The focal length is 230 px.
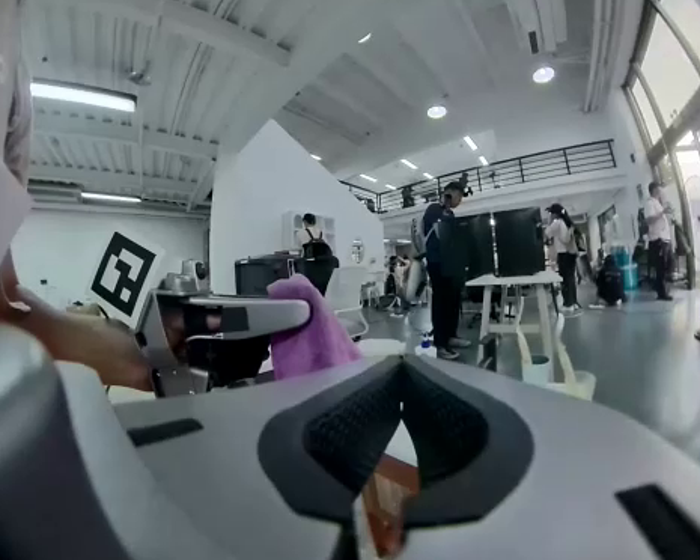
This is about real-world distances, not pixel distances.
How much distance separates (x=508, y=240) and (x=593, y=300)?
117.03 inches

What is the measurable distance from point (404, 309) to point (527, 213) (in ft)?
10.781

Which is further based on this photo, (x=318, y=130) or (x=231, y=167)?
(x=318, y=130)

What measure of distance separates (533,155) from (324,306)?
6.766 metres

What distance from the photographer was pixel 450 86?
4289 millimetres

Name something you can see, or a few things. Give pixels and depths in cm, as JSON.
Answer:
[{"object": "cloth", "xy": [310, 325], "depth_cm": 21.9}]

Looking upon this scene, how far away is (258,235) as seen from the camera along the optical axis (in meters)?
3.394

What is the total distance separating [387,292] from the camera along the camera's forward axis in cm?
529.9

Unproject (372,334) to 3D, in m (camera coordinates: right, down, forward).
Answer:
(0.290, 0.746, 3.080)

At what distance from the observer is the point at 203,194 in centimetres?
399.5

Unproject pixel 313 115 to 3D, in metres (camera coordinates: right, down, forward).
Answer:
(-1.296, -4.795, 5.775)

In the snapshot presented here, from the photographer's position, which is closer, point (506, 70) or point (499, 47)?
point (499, 47)

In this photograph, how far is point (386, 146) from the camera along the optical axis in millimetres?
6505

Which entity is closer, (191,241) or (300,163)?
(300,163)

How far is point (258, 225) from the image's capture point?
11.161 feet

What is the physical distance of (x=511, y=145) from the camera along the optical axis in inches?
171.99

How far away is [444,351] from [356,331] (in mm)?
868

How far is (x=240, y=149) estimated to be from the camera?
2498 millimetres
